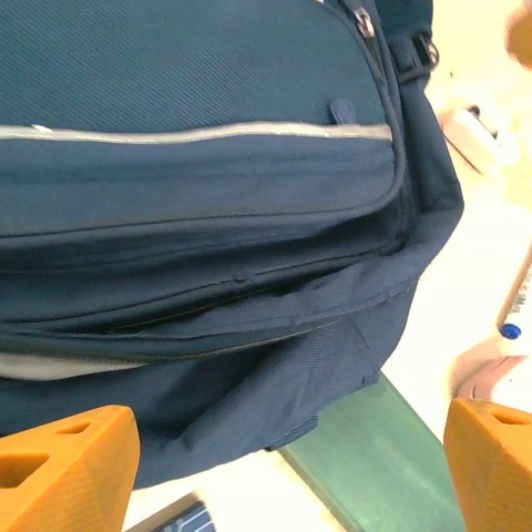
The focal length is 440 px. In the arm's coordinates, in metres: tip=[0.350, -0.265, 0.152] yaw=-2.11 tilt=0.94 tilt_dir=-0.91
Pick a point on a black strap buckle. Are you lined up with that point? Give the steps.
Black strap buckle: pixel (417, 58)
Spot straight below the gripper: (203, 433)
Error right in the picture ≈ 0.116 m
Error up in the picture ≈ 0.222 m
Picture right, in the arm's axes = (cos(yaw), sin(yaw)) = (cos(-2.11), sin(-2.11)) = (-0.513, -0.858)
Picture up, in the arm's axes = (-sin(yaw), cos(yaw)) = (0.858, -0.513)
Move = error right * picture right + error up * picture up = 0.116 * (-0.513, -0.858) + 0.222 * (0.858, -0.513) = (0.131, -0.213) m
Target = tip + move = (0.350, -0.265) + (0.131, -0.213) = (0.481, -0.478) m
Distance to move = sqrt(0.131^2 + (-0.213)^2) = 0.250 m
Lined up (within 0.02 m)? 0.250 >= 0.02, so no
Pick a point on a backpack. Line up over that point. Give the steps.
Backpack: pixel (197, 200)
Spot straight below the gripper: (203, 433)
Error right in the picture ≈ -0.012 m
Error up in the picture ≈ 0.087 m
Picture right, in the arm's axes = (cos(yaw), sin(yaw)) = (cos(-2.11), sin(-2.11)) = (-0.513, -0.858)
Picture up, in the arm's axes = (-sin(yaw), cos(yaw)) = (0.858, -0.513)
Move = error right * picture right + error up * picture up = -0.012 * (-0.513, -0.858) + 0.087 * (0.858, -0.513) = (0.081, -0.034) m
Target = tip + move = (0.350, -0.265) + (0.081, -0.034) = (0.431, -0.299) m
Distance to move = sqrt(0.081^2 + (-0.034)^2) = 0.088 m
Lined up before the move (within 0.02 m)? 0.088 >= 0.02, so no
